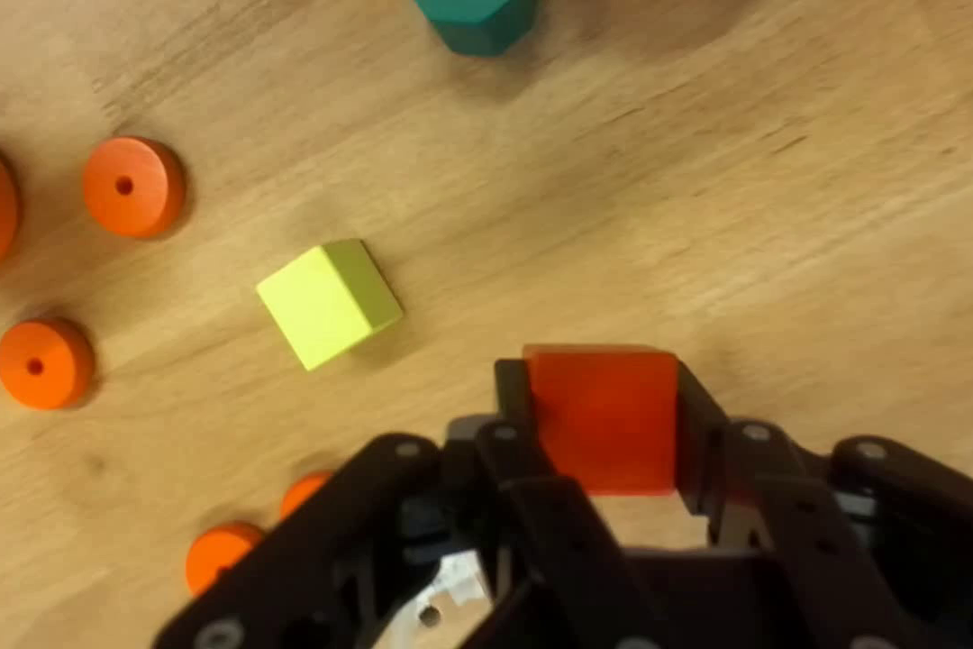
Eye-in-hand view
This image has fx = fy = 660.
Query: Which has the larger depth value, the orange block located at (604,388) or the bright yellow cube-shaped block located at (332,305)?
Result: the bright yellow cube-shaped block
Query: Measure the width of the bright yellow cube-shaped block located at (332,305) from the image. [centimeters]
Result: approximately 4.0 centimeters
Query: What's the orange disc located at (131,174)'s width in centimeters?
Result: approximately 3.8 centimeters
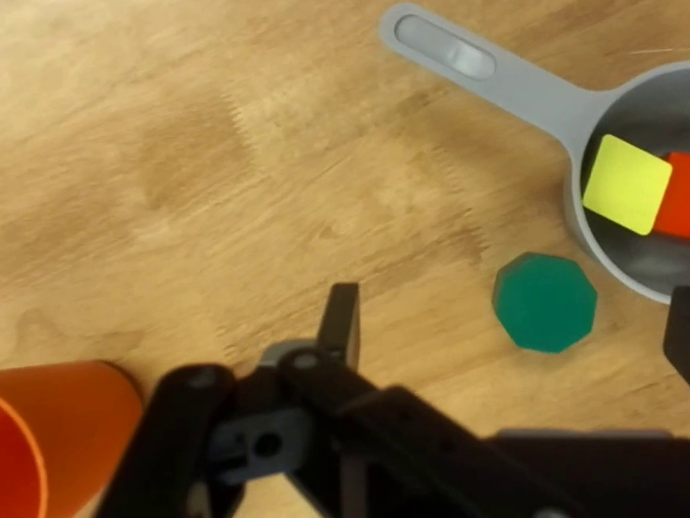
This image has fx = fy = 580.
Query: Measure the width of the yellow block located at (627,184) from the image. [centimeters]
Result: approximately 2.9 centimeters
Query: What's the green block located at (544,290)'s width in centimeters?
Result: approximately 3.7 centimeters
